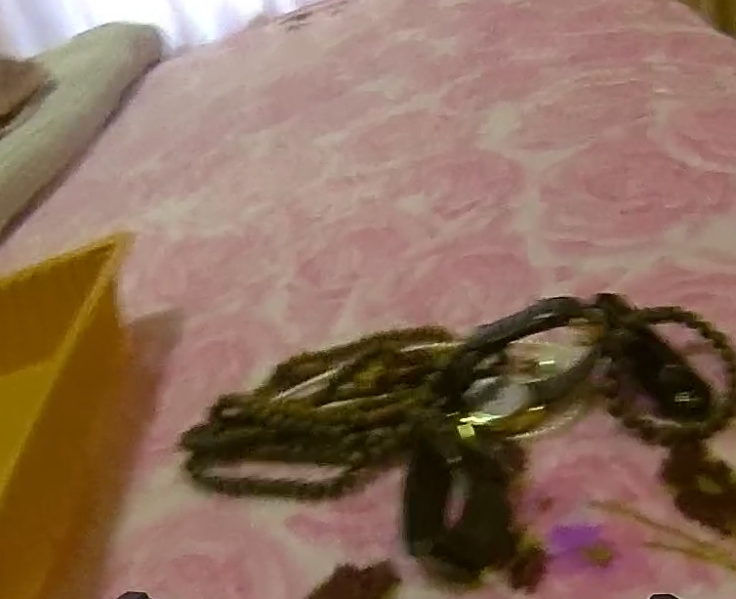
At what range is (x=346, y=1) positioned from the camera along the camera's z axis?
1.327 metres

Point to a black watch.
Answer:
(460, 512)

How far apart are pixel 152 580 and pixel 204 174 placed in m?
0.527

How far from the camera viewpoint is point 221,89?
3.486 feet

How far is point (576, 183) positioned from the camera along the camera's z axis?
18.16 inches

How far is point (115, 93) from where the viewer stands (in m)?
1.182

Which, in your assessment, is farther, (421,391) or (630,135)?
(630,135)

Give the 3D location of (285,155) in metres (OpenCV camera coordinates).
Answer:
(-0.081, -0.143, 0.710)

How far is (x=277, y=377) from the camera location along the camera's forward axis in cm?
37.4

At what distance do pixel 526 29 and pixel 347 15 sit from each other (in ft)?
1.596

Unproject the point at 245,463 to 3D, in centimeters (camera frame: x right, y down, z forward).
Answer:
(-5.9, 7.7, 33.7)

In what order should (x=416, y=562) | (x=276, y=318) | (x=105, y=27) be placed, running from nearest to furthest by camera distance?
(x=416, y=562) < (x=276, y=318) < (x=105, y=27)

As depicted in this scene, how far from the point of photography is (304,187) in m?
0.617

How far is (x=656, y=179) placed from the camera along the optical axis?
0.434 metres

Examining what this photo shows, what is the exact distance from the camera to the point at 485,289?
1.292ft

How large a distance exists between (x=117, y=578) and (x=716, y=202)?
378 millimetres

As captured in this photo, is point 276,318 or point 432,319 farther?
point 276,318

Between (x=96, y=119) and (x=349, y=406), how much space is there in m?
0.915
